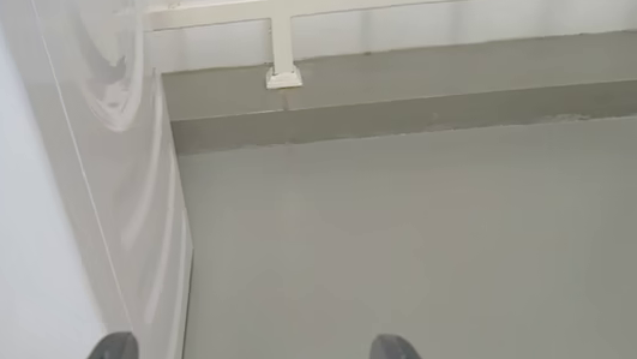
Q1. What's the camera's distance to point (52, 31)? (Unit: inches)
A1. 14.8 inches

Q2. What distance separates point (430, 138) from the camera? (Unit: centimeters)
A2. 123.5 centimeters

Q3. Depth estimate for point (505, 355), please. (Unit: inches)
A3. 28.6 inches

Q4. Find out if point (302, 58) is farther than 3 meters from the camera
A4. no

